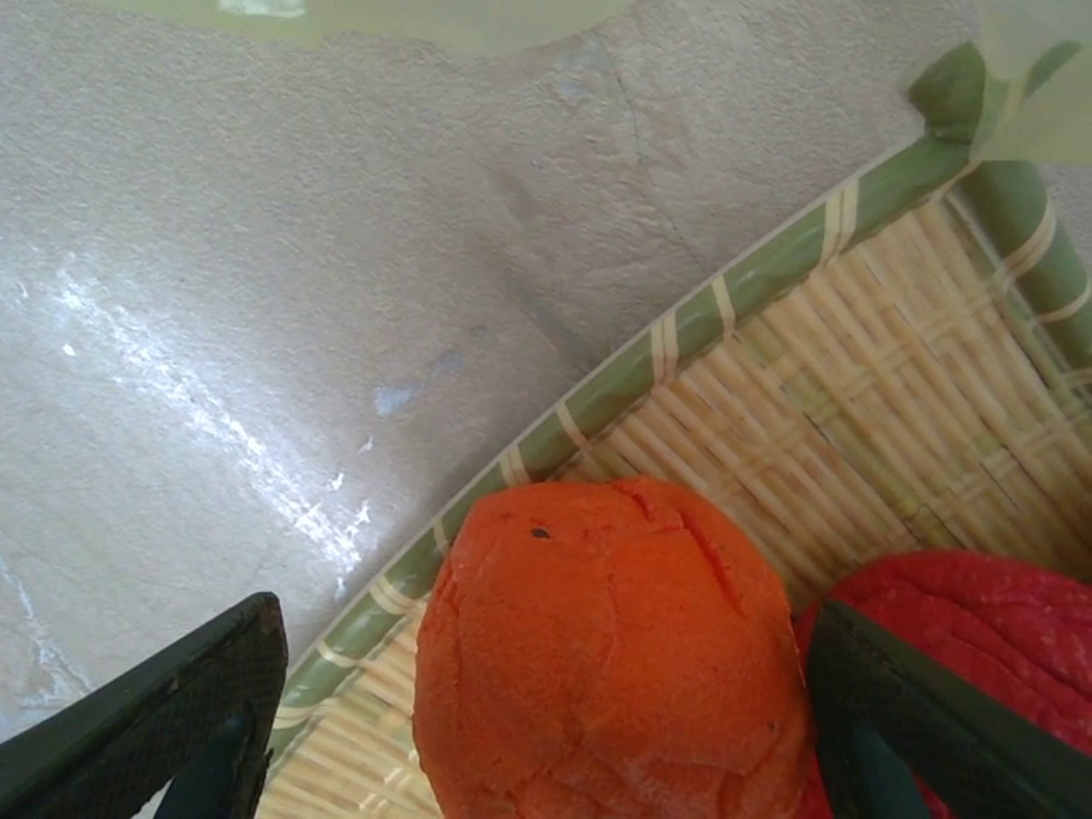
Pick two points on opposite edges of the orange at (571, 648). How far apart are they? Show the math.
True size ≈ 5.0 cm
Edge pixels: (418, 648), (795, 648)
Size in the image = 795 − 418 = 377 px
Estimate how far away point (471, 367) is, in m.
0.125
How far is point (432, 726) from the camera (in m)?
0.085
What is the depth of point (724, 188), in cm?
11.8
